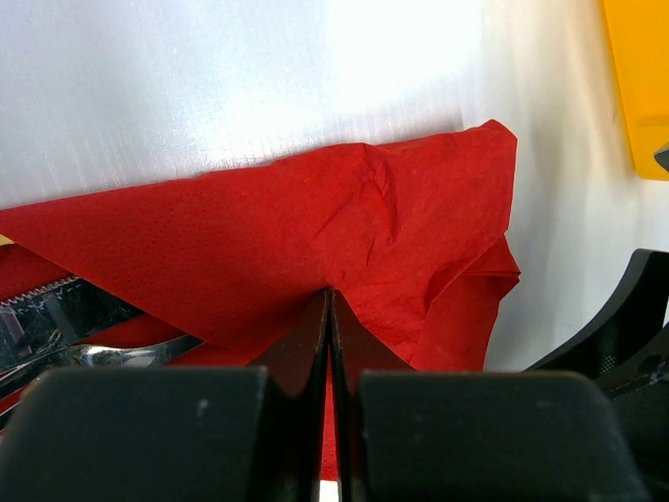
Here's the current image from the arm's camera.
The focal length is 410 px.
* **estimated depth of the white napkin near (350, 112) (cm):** Not in this picture
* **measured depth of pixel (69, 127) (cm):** 10.4
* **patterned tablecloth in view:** N
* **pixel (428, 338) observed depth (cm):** 17.9
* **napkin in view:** Y
